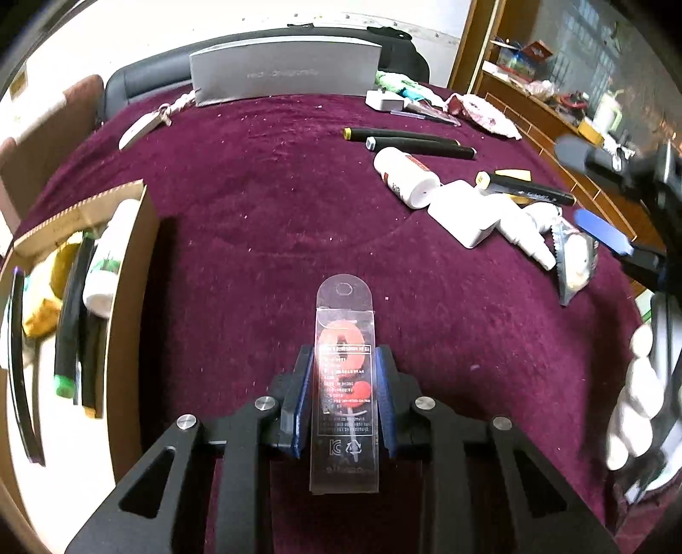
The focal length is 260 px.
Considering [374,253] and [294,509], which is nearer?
[294,509]

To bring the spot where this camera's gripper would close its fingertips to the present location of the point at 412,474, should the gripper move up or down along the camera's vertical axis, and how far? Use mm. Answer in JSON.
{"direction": "down", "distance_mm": 56}

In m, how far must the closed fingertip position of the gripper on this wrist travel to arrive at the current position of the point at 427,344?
0.05

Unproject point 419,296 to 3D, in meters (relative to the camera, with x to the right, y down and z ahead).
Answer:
(0.047, 0.005, 0.155)

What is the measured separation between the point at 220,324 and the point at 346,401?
0.08m

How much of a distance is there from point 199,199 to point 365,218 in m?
0.13

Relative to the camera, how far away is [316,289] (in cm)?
14.9

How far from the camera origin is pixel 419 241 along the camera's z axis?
7.07 inches

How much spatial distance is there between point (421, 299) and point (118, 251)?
0.18 m

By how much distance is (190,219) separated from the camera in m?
0.17

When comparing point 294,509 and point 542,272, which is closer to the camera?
point 294,509

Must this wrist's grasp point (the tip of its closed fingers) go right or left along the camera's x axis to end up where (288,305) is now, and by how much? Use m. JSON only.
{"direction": "left", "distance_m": 0.029}

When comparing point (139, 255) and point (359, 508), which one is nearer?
point (359, 508)

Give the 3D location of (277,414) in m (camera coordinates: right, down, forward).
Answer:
(-0.021, 0.040, 0.075)

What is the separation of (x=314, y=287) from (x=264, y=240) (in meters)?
0.05

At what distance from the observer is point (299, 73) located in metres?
0.29

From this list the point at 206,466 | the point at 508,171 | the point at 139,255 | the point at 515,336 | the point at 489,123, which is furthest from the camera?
the point at 489,123

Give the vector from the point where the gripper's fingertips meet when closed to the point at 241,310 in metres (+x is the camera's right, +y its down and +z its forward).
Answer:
(-0.055, -0.022, 0.006)

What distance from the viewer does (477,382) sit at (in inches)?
5.06

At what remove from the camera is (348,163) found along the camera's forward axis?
8.83 inches

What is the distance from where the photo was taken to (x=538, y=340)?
0.15 m

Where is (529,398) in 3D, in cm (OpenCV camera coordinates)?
(11.9, 7.0, 12.4)

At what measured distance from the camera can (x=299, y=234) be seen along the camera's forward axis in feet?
0.56

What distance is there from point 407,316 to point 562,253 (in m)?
0.15

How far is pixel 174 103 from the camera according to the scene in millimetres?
277

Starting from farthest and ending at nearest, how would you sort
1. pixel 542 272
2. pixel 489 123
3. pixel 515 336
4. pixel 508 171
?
pixel 489 123, pixel 508 171, pixel 542 272, pixel 515 336

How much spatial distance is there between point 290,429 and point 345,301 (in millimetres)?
70
